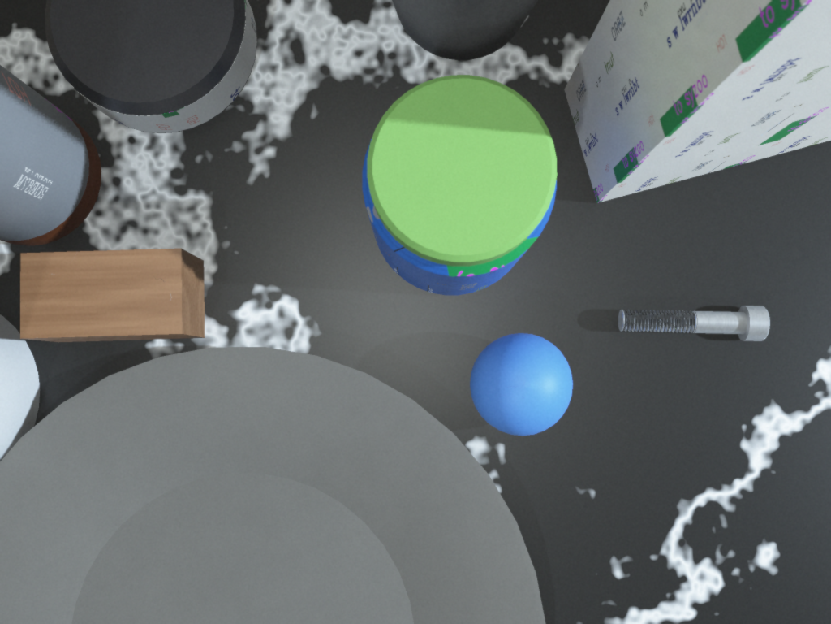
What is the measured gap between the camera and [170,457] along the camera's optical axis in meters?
0.371

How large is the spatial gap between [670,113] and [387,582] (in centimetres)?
22.6

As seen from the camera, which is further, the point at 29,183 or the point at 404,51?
the point at 404,51

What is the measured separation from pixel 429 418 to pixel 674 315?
0.378ft

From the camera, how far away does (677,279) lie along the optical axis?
1.261ft

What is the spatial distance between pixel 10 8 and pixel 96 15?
0.218ft

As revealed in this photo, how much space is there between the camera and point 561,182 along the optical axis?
0.388 metres

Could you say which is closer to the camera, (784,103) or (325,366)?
(784,103)

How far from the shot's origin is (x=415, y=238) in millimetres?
288

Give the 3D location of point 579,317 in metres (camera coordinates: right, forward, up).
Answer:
(0.073, 0.383, -0.002)

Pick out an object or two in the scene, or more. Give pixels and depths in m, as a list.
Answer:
- bolt (700, 322): 0.370 m
- ball (521, 384): 0.338 m

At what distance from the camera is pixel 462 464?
0.362m

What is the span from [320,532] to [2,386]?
14.4 cm

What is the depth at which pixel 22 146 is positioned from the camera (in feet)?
1.024

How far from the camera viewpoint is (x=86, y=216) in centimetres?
38.6

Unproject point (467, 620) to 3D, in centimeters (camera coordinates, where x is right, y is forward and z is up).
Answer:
(2.2, 36.3, -13.1)

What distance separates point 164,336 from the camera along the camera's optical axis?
0.364 metres

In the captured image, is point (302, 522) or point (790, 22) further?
point (302, 522)
